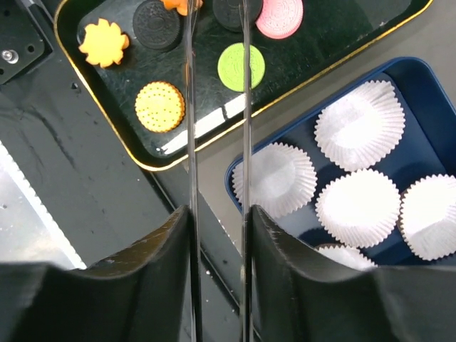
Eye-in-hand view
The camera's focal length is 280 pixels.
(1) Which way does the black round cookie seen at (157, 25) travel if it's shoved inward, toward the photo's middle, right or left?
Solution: right
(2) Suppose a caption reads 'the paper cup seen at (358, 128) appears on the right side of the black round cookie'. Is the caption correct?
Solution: yes
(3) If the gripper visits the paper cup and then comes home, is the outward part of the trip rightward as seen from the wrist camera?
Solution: yes
